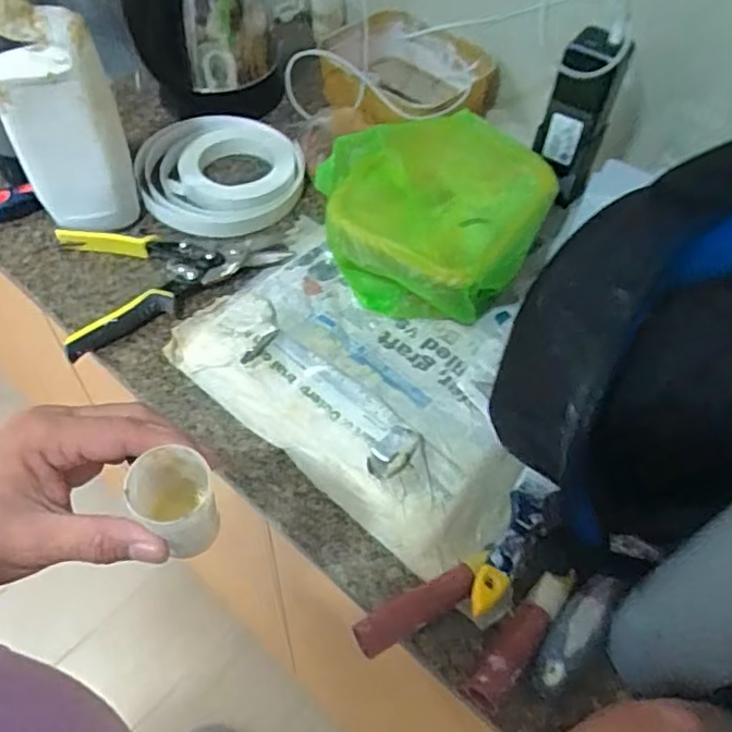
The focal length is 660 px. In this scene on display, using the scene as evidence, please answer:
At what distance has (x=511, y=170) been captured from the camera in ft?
2.089

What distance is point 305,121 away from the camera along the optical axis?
777 millimetres

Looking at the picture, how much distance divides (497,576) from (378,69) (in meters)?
0.679

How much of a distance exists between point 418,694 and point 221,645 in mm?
382

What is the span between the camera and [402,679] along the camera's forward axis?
118.3 cm

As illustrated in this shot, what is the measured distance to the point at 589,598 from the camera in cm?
47.0

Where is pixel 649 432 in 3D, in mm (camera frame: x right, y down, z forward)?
(172, 41, 399)

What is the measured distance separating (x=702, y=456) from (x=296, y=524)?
0.968 feet

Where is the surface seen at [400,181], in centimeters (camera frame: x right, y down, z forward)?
(3.2, -17.2, 61.3)

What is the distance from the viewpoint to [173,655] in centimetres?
124.3

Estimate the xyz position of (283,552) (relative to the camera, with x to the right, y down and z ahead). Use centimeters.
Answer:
(-15.9, 36.0, 126.6)

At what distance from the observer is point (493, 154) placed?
25.22 inches

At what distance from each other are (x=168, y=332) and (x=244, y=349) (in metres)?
0.106

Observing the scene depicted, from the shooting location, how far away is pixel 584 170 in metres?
0.679

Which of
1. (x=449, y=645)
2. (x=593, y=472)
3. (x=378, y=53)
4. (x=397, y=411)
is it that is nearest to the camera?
(x=593, y=472)

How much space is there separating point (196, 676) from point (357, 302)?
94.5cm

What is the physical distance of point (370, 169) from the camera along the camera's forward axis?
622 mm

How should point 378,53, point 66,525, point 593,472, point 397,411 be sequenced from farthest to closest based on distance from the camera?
point 378,53, point 397,411, point 593,472, point 66,525

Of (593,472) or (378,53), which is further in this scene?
(378,53)

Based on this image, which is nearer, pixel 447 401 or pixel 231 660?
pixel 447 401

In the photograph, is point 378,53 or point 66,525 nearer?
point 66,525

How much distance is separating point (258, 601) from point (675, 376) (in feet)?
3.504

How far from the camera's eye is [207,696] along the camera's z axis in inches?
48.05
